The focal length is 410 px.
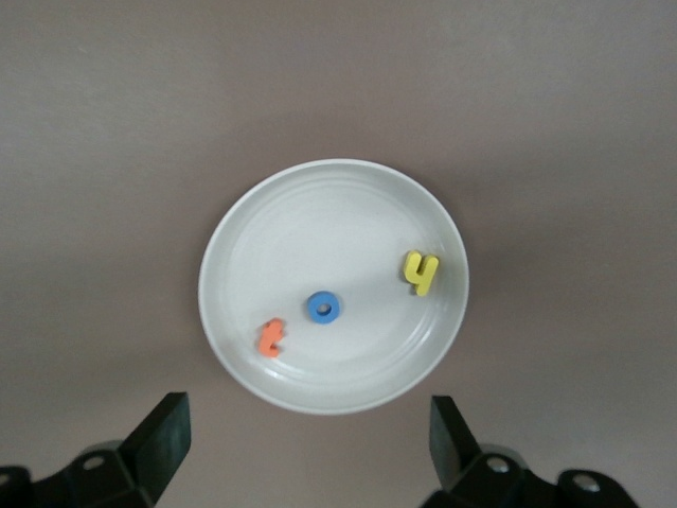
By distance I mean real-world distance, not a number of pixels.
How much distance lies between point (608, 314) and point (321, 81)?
31.5 centimetres

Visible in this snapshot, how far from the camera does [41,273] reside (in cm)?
29.6

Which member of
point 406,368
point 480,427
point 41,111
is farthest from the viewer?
point 480,427

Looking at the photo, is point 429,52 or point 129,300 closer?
point 429,52

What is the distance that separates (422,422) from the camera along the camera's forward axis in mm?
368

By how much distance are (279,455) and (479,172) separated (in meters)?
0.29

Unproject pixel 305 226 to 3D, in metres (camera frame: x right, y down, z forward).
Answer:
(-0.024, -0.020, 0.304)

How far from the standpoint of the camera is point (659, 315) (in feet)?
1.20

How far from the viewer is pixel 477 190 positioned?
1.038ft

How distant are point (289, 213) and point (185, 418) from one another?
17.8cm

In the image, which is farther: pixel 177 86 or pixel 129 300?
pixel 129 300

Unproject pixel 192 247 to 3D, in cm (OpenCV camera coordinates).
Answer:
(-10.8, -0.5, 30.3)

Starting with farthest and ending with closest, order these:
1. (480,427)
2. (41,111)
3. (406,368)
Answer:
1. (480,427)
2. (406,368)
3. (41,111)

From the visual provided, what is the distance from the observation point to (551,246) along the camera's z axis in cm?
33.6

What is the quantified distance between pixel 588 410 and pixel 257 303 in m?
0.33

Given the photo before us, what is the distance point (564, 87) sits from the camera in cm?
30.3

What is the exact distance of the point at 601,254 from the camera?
13.51 inches

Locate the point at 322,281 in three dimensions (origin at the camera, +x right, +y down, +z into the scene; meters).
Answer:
(-0.012, 0.021, 0.318)

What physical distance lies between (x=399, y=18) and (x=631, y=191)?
0.23 meters

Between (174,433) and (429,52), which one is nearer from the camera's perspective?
(174,433)

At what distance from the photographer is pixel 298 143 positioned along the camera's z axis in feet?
0.96

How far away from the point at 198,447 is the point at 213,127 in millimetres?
263

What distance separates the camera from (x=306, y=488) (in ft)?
1.23
